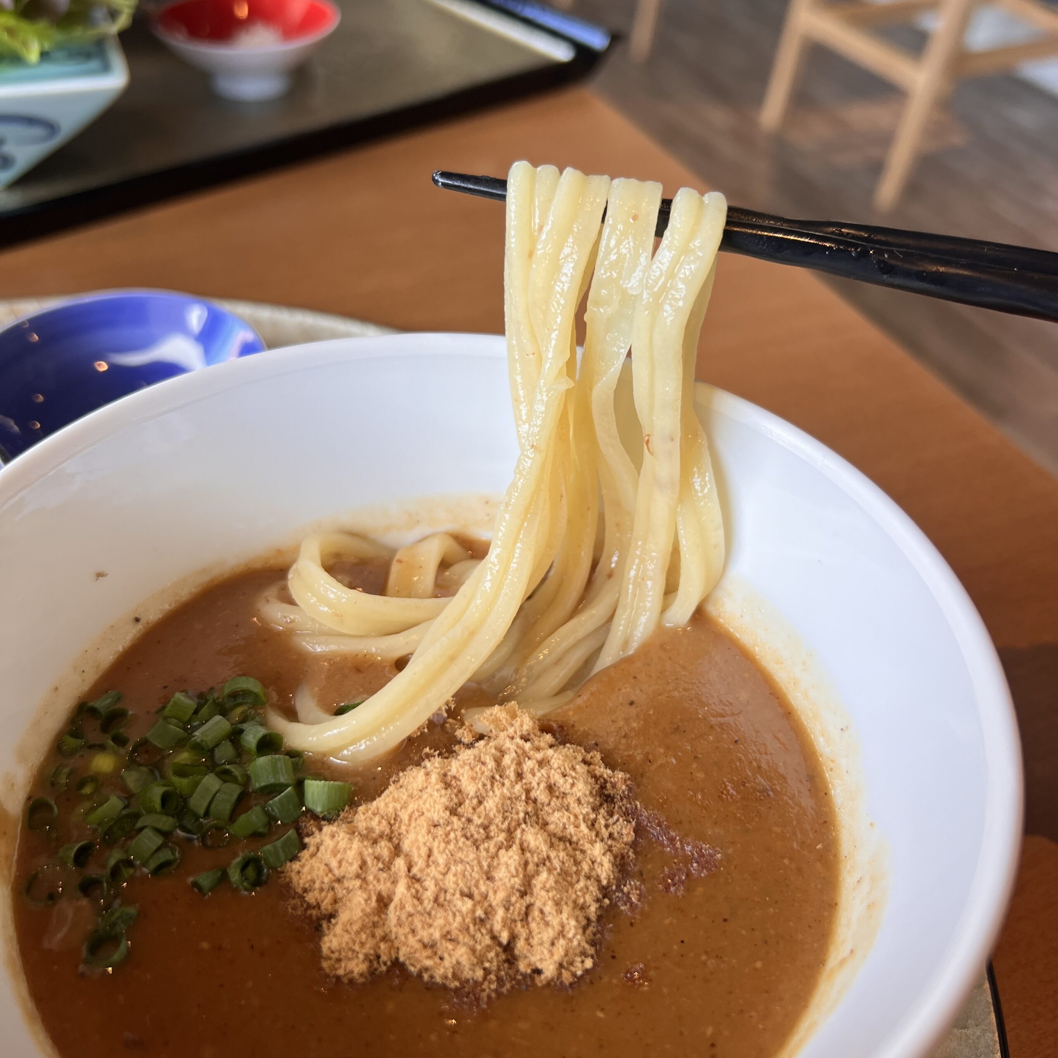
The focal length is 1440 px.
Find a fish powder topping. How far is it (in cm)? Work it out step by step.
Position in the image: (474, 863)
Edges: (315, 920), (633, 806)
Apparent size = sqrt((633 - 315)**2 + (920 - 806)**2) = 338 px
Physical size ~ 5.3 cm
Distance = focal length * physical size / apparent size = 1440 * 5.3 / 338 = 22.6 cm
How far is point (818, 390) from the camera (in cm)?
31.7
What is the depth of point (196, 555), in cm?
26.8
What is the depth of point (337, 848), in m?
0.23
